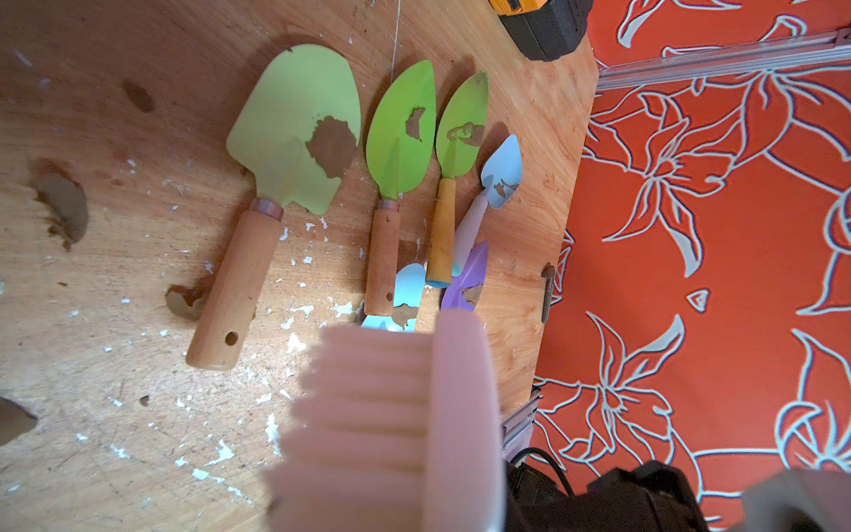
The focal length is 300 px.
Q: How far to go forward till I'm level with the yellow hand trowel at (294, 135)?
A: 6 in in the pointing direction.
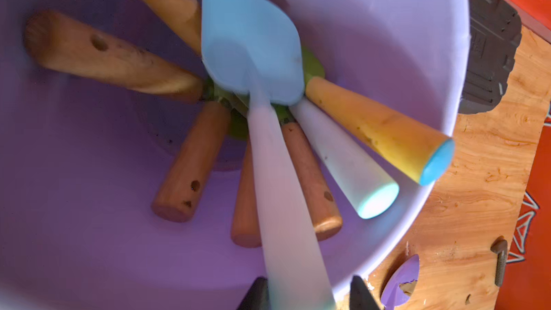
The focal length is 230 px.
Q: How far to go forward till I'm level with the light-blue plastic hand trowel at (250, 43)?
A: 3 in in the pointing direction.
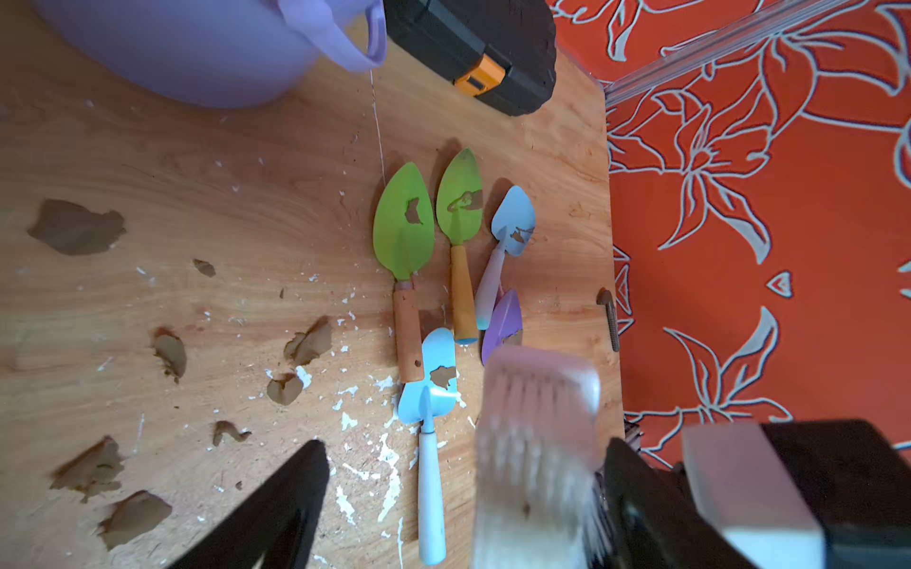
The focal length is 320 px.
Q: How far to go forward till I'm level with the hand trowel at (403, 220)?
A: 10 in in the pointing direction.
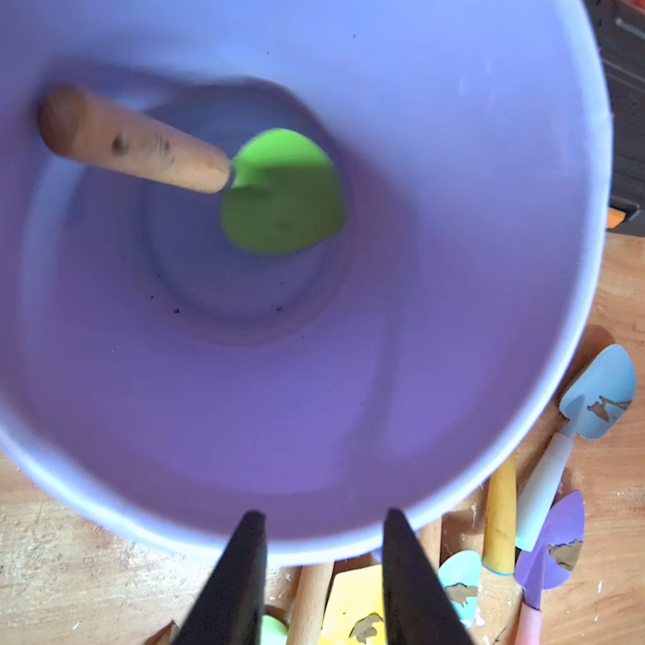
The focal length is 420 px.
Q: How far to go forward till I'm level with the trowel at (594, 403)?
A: 10 in in the pointing direction.
